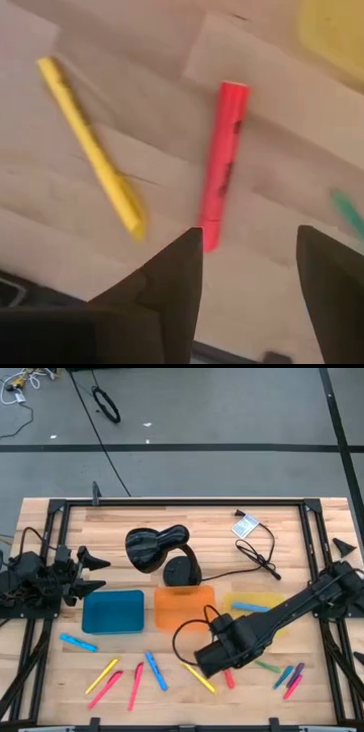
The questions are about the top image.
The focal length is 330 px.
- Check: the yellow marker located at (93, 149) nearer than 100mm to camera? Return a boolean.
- False
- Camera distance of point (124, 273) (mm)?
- 273mm.
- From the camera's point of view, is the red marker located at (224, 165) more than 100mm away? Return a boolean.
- True
